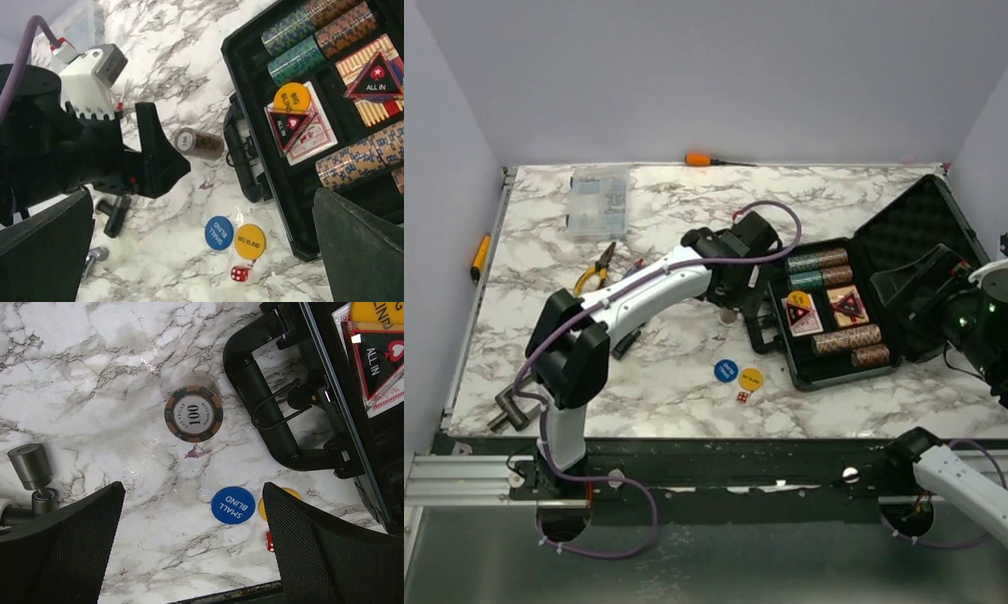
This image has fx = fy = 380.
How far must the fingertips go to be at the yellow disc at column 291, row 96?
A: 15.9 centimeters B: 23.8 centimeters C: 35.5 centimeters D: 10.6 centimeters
C: 35.5 centimeters
